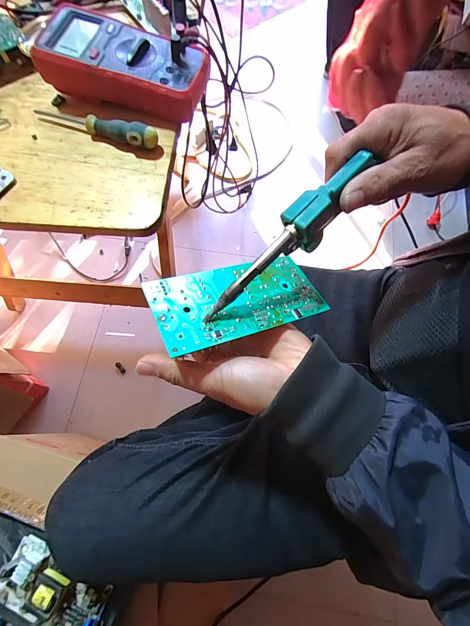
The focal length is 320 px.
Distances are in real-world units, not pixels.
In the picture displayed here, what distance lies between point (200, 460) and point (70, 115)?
1.389 feet

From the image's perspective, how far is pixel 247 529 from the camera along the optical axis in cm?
30.1

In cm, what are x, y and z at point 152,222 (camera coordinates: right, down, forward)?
(-8.6, -9.4, 32.9)

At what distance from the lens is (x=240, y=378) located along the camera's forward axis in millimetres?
237

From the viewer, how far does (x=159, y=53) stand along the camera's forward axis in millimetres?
351

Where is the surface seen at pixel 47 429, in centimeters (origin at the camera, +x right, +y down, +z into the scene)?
(-45.7, 28.3, 77.2)

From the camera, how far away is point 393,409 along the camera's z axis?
0.755ft

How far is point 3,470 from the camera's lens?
0.439 metres

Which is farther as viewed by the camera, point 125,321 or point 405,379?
point 125,321

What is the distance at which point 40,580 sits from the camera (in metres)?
0.347

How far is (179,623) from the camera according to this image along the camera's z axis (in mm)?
439

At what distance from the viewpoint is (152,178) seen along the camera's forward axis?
34.3cm

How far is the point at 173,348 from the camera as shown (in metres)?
0.225

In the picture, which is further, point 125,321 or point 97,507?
point 125,321

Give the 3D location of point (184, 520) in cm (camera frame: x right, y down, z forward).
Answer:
(-4.8, 19.6, 30.0)

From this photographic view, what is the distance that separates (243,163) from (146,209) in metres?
0.849

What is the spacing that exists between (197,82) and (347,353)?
0.347 metres

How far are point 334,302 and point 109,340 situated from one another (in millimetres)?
637

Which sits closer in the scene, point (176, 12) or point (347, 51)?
point (176, 12)

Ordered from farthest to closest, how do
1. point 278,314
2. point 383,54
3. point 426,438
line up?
point 383,54, point 278,314, point 426,438

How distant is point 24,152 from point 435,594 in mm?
538

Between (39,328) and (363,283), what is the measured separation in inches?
32.49

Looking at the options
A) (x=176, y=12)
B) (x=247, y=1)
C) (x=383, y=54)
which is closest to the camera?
(x=176, y=12)
